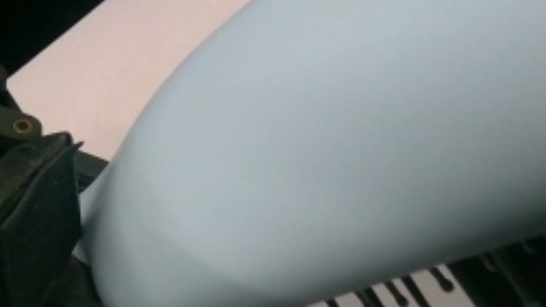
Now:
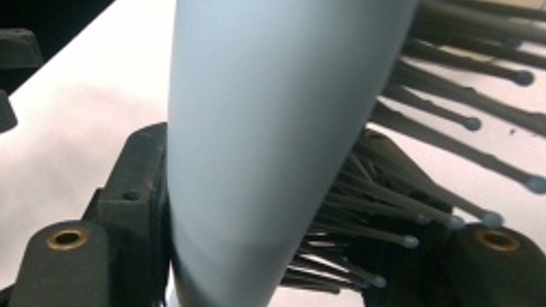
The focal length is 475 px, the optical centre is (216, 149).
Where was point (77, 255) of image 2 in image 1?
on the gripper
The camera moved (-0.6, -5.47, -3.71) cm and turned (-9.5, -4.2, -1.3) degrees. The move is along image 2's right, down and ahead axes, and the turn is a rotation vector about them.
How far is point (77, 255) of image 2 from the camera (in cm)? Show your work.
Same point in image 1: it moves with the camera, so can't triangulate
Depth ≈ 6.8 cm
